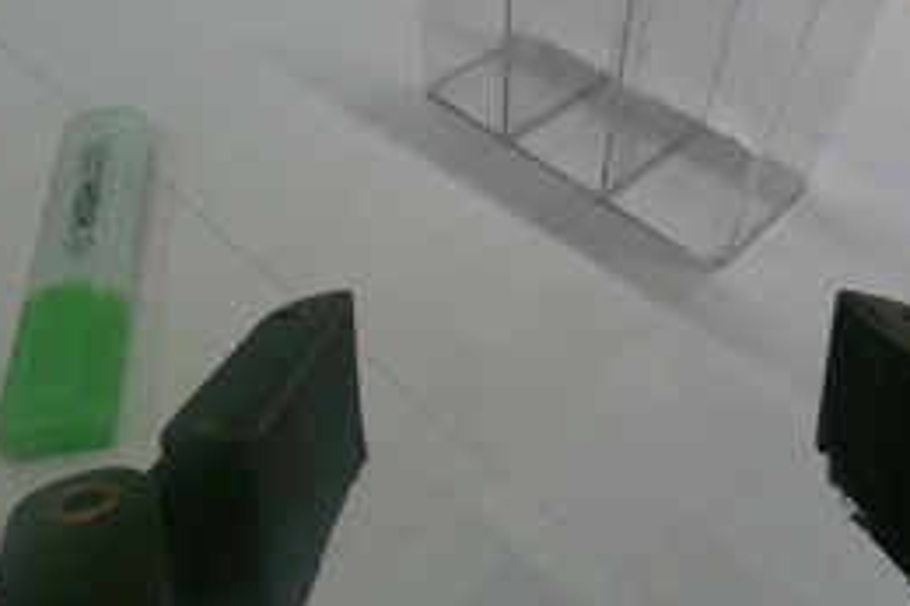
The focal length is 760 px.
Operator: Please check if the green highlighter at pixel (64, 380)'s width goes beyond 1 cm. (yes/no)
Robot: yes
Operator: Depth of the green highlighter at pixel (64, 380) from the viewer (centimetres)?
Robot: 17 cm or so.
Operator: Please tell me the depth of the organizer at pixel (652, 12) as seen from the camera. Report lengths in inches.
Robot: Its depth is about 7 in.
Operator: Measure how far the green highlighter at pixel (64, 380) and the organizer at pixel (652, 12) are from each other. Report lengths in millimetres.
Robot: It comes to 161 mm.
